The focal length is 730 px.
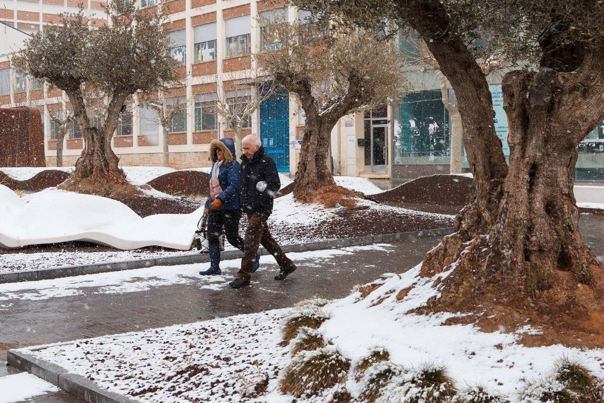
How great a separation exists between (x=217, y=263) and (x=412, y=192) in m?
11.1

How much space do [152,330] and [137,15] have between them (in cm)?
1569

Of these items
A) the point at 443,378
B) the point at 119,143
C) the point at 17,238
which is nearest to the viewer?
the point at 443,378

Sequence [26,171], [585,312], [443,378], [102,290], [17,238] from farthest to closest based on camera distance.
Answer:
[26,171] > [17,238] > [102,290] > [585,312] > [443,378]

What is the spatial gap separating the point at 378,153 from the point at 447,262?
29.3 meters

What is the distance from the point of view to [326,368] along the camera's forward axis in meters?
4.29

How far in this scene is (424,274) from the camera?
5.50 metres

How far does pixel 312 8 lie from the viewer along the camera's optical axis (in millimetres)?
6461

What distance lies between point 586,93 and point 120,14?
1760 cm

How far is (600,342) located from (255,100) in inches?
1124

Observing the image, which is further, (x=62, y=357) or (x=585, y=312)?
(x=62, y=357)

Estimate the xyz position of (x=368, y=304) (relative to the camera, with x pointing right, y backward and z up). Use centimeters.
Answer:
(49, -545, -76)

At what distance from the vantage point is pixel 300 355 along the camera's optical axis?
446 centimetres

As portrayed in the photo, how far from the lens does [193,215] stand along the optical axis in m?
11.8

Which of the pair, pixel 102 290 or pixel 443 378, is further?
pixel 102 290

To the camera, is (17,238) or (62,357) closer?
(62,357)

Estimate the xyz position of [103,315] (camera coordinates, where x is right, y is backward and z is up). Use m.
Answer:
(-1.90, -7.09, -1.09)

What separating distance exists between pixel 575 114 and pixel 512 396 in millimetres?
2203

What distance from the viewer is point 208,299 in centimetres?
779

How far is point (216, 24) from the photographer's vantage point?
39.2 m

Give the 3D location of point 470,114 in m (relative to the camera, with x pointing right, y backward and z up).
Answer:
(1.34, -5.77, 0.69)

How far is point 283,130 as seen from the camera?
37.6m

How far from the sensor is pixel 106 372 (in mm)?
4983
